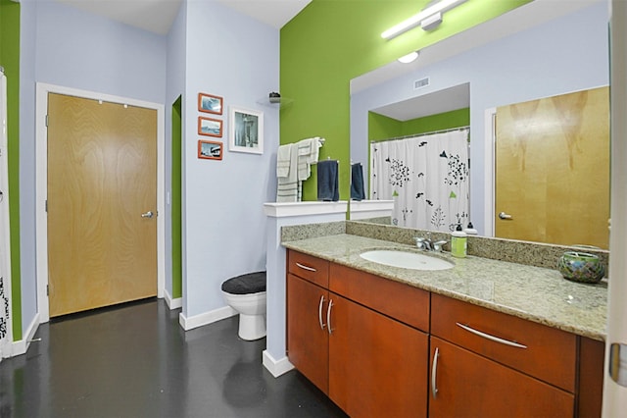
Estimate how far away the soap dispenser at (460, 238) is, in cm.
141.5
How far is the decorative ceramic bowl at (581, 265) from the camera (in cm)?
100.6
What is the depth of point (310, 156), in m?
2.483
